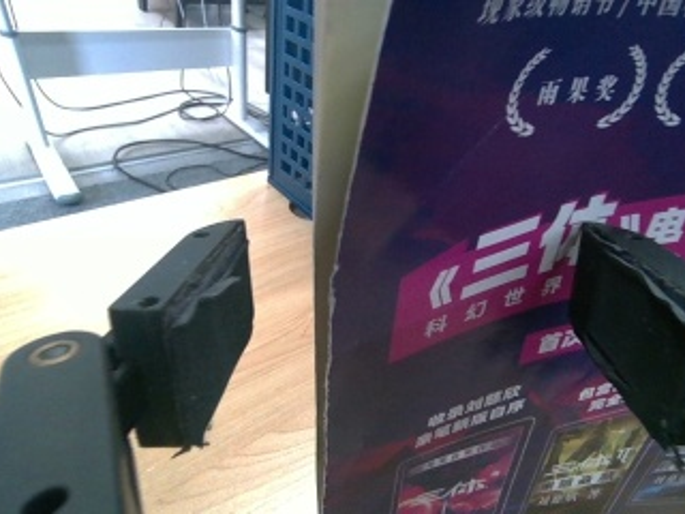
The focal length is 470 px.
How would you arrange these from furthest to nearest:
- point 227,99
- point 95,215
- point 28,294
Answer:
1. point 227,99
2. point 95,215
3. point 28,294

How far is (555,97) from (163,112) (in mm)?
2124

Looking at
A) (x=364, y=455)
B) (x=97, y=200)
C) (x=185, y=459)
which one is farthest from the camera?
(x=97, y=200)

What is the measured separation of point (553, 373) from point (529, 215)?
2.12 inches

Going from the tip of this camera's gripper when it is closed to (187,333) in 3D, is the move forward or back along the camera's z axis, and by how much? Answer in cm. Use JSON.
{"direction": "back", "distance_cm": 2.8}

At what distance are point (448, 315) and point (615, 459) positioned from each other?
0.096 metres

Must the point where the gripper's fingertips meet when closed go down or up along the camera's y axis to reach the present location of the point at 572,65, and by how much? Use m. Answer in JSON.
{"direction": "up", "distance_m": 0.035}

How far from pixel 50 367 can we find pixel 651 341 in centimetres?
9.6

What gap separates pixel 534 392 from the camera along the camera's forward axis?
0.134 metres

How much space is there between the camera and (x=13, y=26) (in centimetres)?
138.9

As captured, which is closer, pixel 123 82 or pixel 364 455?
pixel 364 455

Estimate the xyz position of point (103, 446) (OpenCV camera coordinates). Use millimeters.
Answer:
(-27, 22, 55)

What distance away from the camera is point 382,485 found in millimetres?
141

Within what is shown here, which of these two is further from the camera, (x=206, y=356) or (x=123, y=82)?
(x=123, y=82)

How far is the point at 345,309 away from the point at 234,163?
5.592 feet

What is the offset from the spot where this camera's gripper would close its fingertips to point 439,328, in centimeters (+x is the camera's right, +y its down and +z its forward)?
(1.1, 2.3, 0.9)

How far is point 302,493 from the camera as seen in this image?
9.38 inches

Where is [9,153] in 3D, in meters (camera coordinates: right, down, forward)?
(-1.081, -0.339, 1.607)

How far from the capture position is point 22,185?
1489 mm

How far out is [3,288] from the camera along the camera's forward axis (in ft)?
1.084

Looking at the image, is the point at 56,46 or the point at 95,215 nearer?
the point at 95,215

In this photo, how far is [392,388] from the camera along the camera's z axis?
4.80 inches

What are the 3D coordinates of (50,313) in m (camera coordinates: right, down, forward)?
(-0.189, 0.037, 0.317)

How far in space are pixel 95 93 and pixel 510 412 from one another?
2.312m

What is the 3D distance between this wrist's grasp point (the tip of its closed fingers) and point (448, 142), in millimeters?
25

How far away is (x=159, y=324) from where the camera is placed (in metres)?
0.074

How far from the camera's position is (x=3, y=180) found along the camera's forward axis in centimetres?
148.3
